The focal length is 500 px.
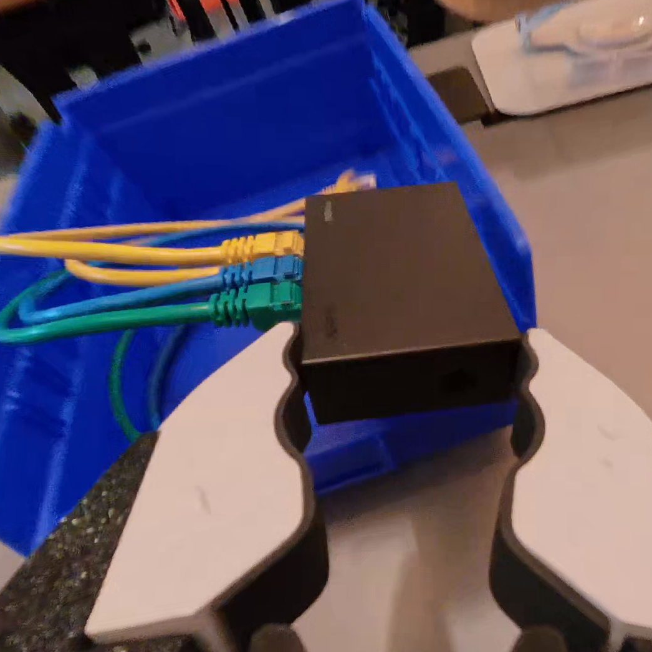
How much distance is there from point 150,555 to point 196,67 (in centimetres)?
35.7

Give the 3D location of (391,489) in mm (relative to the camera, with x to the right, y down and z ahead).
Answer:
(31, 75, 221)

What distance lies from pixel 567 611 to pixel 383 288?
91 millimetres

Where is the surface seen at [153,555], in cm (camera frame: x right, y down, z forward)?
(-2.3, 3.2, 7.1)

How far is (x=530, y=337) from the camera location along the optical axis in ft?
0.365

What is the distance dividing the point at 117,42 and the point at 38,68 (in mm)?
310

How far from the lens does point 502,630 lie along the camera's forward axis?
0.168 meters

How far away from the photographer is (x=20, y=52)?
1.718 meters

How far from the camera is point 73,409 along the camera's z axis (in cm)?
25.6

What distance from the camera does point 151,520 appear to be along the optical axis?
77 millimetres

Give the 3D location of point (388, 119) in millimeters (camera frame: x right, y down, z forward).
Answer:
(44, -132, 338)

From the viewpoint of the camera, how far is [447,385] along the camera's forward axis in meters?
0.122

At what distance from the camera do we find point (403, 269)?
139 mm

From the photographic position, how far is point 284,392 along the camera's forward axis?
10.1cm

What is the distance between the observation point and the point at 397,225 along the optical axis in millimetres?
155
